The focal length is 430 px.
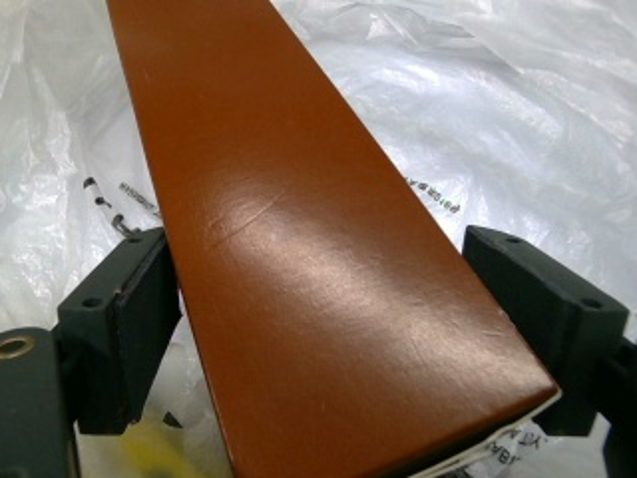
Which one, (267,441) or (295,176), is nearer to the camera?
(267,441)

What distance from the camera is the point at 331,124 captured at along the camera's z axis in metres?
0.096

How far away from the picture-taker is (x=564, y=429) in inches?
3.03

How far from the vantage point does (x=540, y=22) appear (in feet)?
0.684

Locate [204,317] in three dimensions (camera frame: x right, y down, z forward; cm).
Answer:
(-1.9, 1.3, 7.2)

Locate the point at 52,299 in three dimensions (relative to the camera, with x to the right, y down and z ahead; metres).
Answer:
(-0.086, 0.020, 0.132)

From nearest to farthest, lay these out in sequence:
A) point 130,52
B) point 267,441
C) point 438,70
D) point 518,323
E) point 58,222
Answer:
point 267,441
point 518,323
point 130,52
point 58,222
point 438,70

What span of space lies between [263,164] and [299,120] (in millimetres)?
15

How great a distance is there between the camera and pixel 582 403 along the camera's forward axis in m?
0.076

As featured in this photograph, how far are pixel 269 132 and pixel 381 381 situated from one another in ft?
0.186

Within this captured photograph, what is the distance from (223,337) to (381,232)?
34 millimetres

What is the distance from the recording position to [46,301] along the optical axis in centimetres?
13.1

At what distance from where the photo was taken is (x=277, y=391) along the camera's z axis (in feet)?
0.215

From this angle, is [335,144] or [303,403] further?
[335,144]

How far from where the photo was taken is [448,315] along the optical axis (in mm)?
73

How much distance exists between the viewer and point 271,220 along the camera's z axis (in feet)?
0.270
